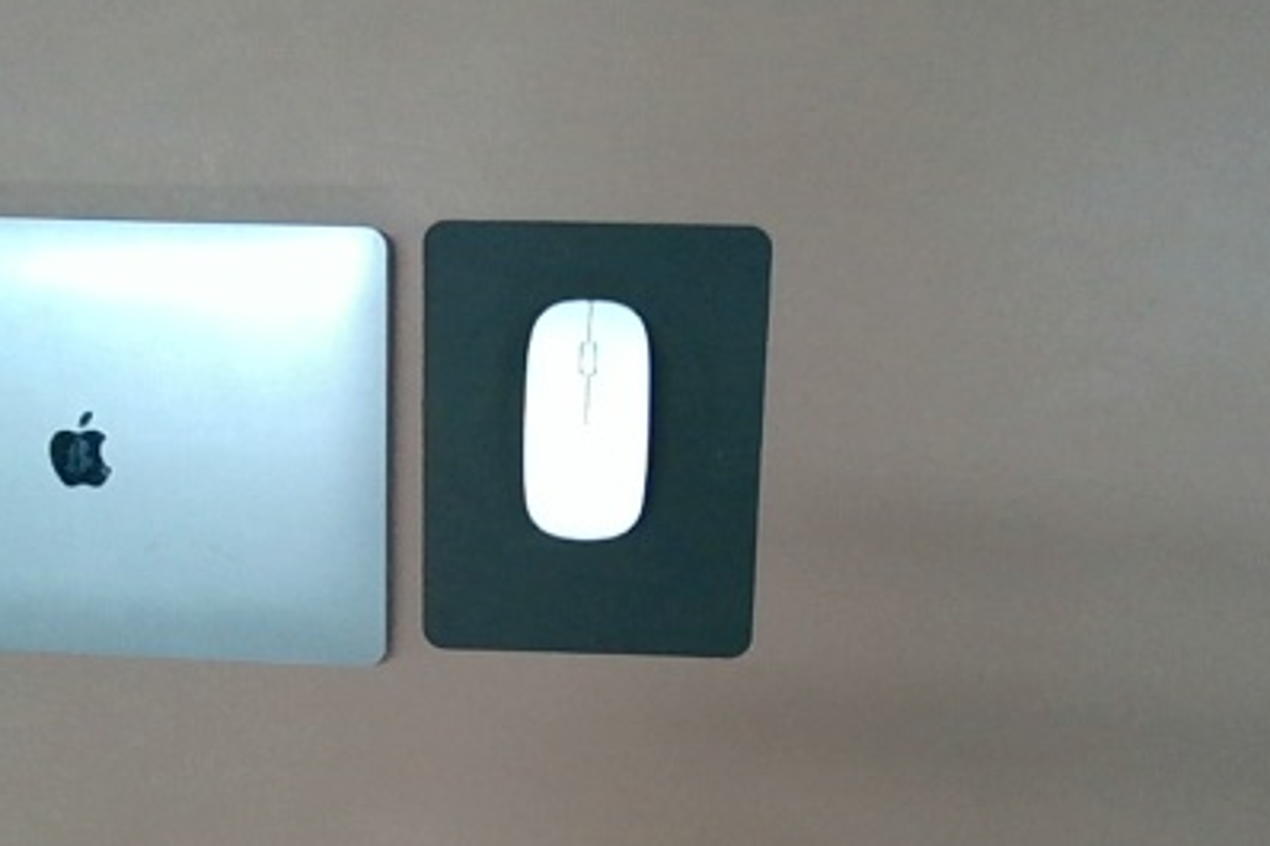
the mouse size along longest axis: 11.3 cm
the mouse grip opening: 5.9 cm
depth at the laptop: 59.9 cm
